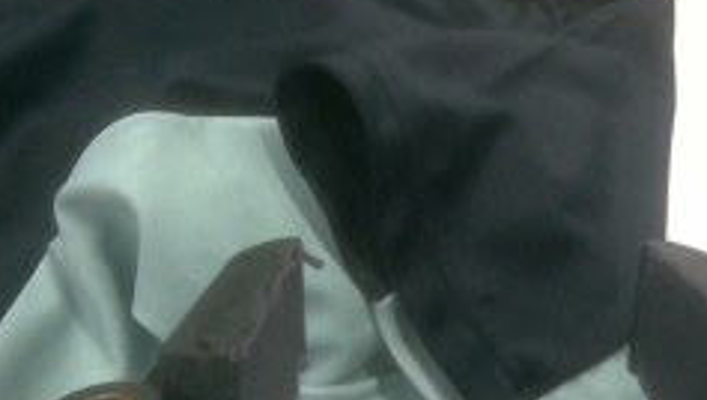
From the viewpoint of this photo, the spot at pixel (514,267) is 158 mm away.
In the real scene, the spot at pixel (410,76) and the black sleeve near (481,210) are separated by 37 mm, point to point.
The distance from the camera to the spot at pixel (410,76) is 157 mm.
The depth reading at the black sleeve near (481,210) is 160 mm.
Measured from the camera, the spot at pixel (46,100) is 195 mm away.
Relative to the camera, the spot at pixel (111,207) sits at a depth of 147 mm.
